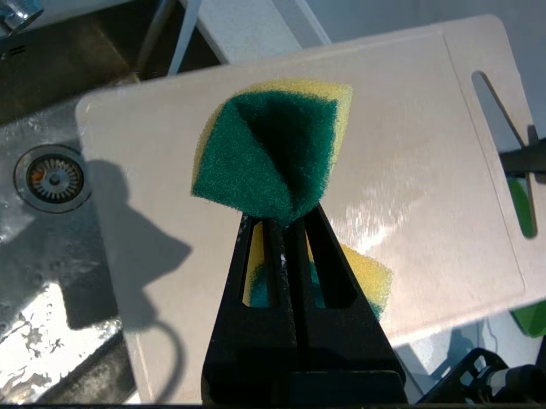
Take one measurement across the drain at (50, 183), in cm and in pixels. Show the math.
Real size: about 12.0 cm
Opposite edges: (41, 145), (58, 212)
Size in pixels = sqrt((58 - 41)^2 + (212 - 145)^2) = 69 px
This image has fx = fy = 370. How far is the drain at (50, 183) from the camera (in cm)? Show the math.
Depth = focal length * real size / size in pixels = 370 * 12.0 / 69 = 64.3 cm
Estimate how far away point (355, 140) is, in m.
0.310
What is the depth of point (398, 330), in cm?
28.5
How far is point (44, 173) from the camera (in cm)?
61.5
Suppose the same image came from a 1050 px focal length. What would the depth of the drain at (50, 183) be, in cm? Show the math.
Depth = focal length * real size / size in pixels = 1050 * 12.0 / 69 = 182.6 cm
